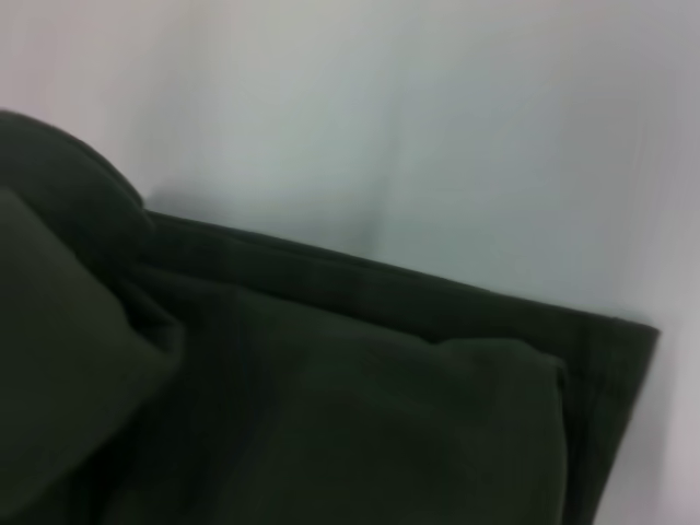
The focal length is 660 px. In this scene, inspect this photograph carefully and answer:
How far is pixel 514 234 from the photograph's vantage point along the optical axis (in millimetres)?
233

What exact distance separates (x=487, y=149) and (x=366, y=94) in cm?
6.5

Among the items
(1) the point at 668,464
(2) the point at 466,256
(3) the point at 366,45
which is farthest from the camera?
(3) the point at 366,45

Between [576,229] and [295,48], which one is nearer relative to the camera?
[576,229]

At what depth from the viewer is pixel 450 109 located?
259 millimetres

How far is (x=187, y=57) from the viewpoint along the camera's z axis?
35.6cm

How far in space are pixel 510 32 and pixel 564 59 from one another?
27mm

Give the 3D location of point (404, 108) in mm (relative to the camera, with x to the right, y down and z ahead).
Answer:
(19, -64, 271)

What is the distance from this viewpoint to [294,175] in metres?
0.29

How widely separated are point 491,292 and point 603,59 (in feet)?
0.29

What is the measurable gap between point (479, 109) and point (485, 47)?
0.03 metres

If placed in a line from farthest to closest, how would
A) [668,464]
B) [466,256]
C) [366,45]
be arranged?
[366,45], [466,256], [668,464]

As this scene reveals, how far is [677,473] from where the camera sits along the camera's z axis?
190 millimetres

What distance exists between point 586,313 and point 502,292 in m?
0.03

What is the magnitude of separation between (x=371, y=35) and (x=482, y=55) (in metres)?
0.06

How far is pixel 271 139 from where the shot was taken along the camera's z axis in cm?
30.7

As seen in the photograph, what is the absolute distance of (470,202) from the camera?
9.62 inches

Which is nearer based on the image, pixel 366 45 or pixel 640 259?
pixel 640 259

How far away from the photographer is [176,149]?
34.1 cm

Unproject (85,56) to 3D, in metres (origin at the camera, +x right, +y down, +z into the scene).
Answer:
(-0.166, -0.128, 0.411)

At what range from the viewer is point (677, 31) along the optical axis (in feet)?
0.72

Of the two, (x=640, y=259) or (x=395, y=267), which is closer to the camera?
(x=640, y=259)

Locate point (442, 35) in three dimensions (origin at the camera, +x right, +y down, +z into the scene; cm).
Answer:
(3.5, -9.3, 27.1)
